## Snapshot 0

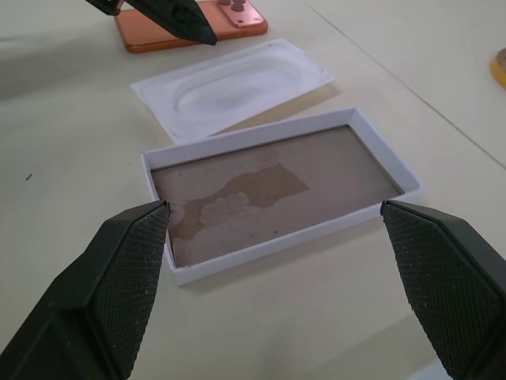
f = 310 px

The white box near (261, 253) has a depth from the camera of 20.0 centimetres.
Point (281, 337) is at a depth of 17.0 centimetres.
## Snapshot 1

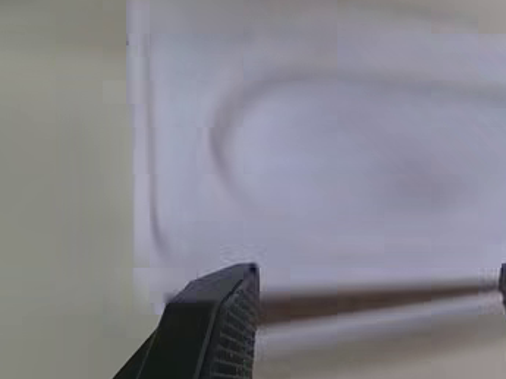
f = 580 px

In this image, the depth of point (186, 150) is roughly 16.3 centimetres.
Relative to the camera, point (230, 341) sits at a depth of 7.5 centimetres.
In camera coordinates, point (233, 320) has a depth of 7.8 centimetres.
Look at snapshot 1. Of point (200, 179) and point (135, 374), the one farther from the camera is point (200, 179).
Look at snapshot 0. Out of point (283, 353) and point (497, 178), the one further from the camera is point (497, 178).
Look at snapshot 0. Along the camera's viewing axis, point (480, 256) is 6.4 centimetres out.
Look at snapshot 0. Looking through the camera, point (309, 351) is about 16.7 centimetres away.
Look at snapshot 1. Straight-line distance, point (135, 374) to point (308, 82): 13.3 centimetres.
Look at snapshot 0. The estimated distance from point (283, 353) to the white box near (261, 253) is 5.9 centimetres.
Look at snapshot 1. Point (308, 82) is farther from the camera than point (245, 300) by 9.7 centimetres.
